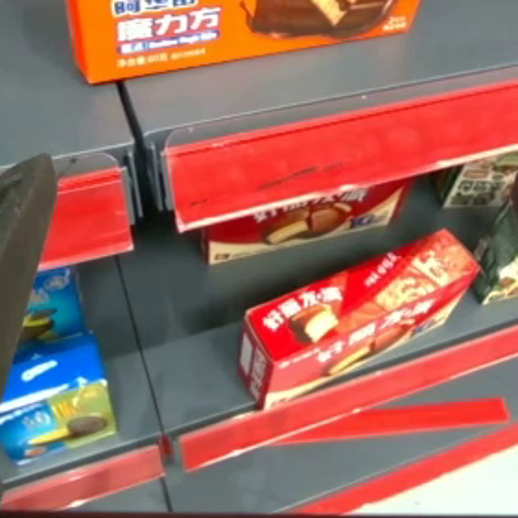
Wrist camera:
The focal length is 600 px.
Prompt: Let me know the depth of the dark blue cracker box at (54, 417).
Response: About 49.2 cm

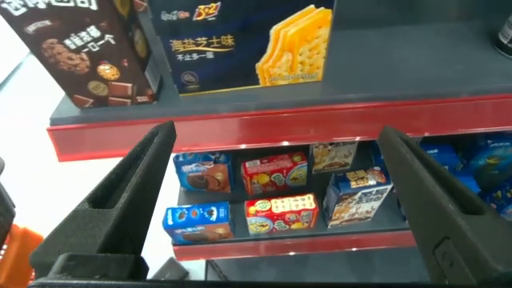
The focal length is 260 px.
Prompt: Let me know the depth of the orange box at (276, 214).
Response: About 50.8 cm

